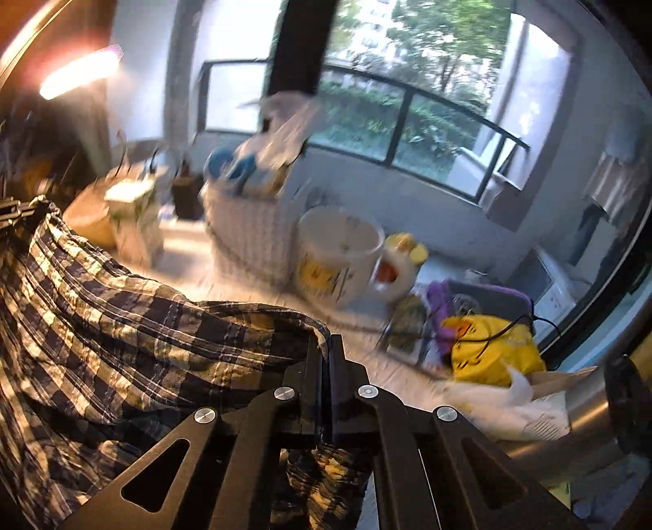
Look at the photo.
<question>farther from camera: the spot at pixel (333, 103) or the spot at pixel (310, 366)?</question>
<answer>the spot at pixel (333, 103)</answer>
<question>how far is it the spot at pixel (459, 257) to the spot at pixel (333, 103)
In feet, please.</question>
<answer>5.0 ft</answer>
<question>How far does the camera sit from the spot at pixel (459, 257)? In feet, please.</question>
<answer>5.9 ft</answer>
<question>What's the range from the camera to the spot at pixel (518, 277)? In feet, please.</question>
<answer>5.2 ft</answer>
<question>What distance separates the spot at pixel (399, 141) from the camera? In feet, please.</question>
<answer>5.1 ft</answer>
<question>How far apart are the spot at pixel (518, 277) and the spot at pixel (310, 366) in real space, point to point? In feet, please.</question>
<answer>7.2 ft</answer>
<question>Estimate the distance between the camera and the spot at pixel (399, 181). In feet, please.</question>
<answer>5.3 ft</answer>
